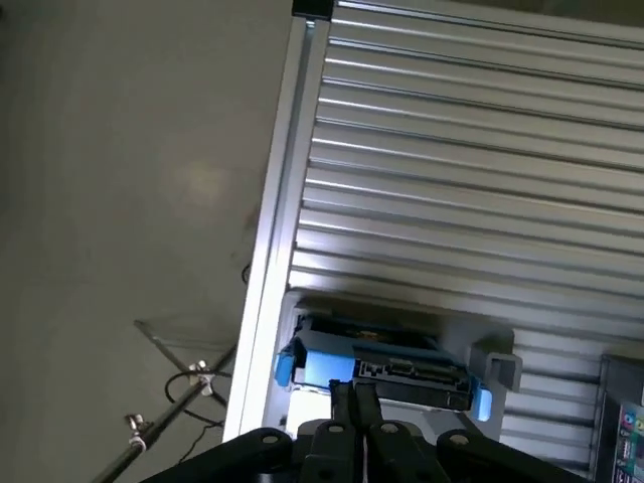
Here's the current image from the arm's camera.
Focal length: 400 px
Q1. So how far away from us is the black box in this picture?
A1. Its depth is about 13.2 in.

